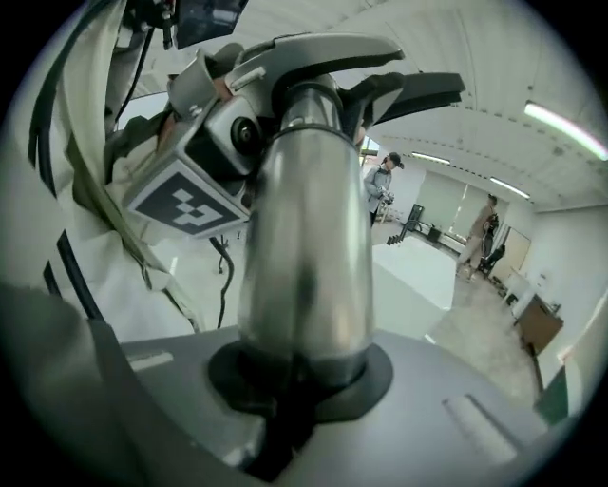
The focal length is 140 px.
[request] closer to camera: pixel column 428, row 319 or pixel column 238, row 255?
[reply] Comparing pixel column 428, row 319 with pixel column 238, row 255, the nearer to the camera is pixel column 428, row 319.
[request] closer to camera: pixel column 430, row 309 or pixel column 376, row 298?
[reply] Comparing pixel column 430, row 309 with pixel column 376, row 298, the nearer to the camera is pixel column 430, row 309.
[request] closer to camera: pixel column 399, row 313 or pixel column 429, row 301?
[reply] Comparing pixel column 399, row 313 with pixel column 429, row 301, the nearer to the camera is pixel column 429, row 301.
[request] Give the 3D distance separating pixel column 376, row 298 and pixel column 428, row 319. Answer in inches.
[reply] The real-world distance between pixel column 376, row 298 and pixel column 428, row 319 is approximately 14.8 inches.
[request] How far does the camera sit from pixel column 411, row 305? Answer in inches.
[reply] In camera coordinates, pixel column 411, row 305 has a depth of 28.3 inches.
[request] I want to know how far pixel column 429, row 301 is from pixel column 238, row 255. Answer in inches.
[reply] The 3D distance between pixel column 429, row 301 and pixel column 238, row 255 comes to 71.3 inches.
